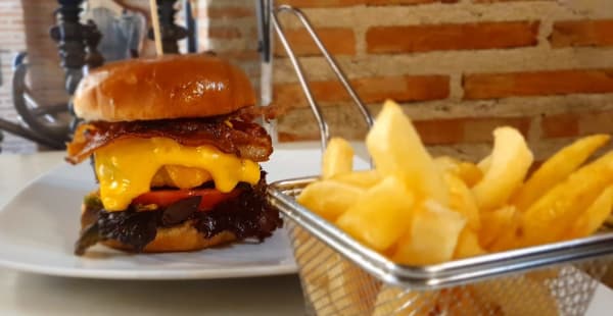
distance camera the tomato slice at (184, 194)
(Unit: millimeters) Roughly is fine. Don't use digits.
five hundred ninety-eight millimetres

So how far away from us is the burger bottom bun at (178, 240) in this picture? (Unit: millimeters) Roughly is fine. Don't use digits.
five hundred eighty-five millimetres

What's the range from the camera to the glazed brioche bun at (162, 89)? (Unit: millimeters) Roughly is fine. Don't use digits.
five hundred ninety-four millimetres

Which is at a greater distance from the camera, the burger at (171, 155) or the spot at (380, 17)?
the spot at (380, 17)

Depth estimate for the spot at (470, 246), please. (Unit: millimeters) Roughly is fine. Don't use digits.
three hundred eighty-nine millimetres

